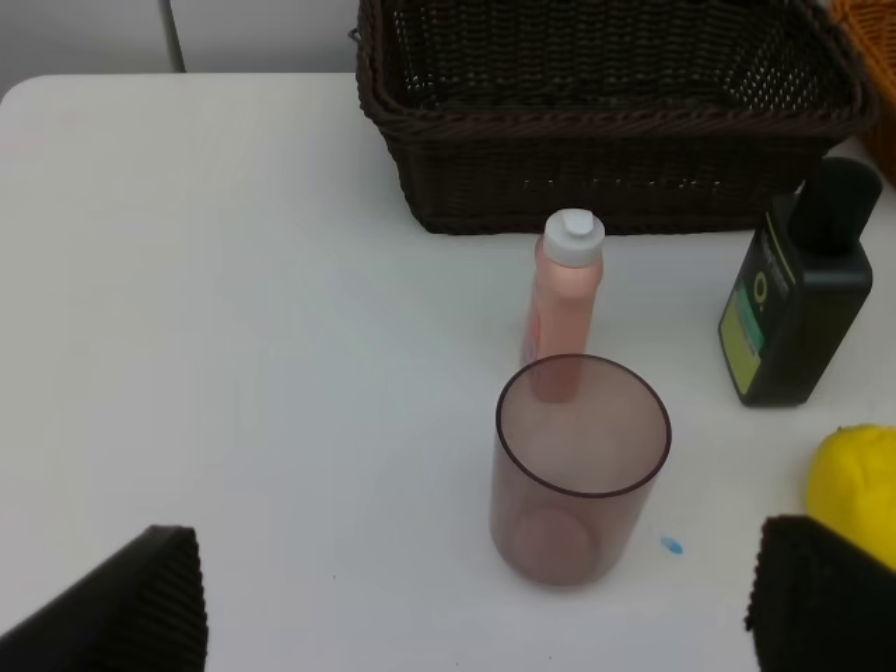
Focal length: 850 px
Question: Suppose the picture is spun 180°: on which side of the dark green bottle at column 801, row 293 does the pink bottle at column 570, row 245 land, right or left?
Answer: Right.

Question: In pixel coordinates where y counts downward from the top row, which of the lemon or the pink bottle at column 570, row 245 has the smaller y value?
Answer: The pink bottle.

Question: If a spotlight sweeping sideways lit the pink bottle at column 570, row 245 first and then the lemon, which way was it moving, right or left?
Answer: Right.

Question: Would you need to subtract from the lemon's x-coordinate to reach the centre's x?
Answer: Yes.

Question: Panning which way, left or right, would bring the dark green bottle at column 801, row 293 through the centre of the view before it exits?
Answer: Right.

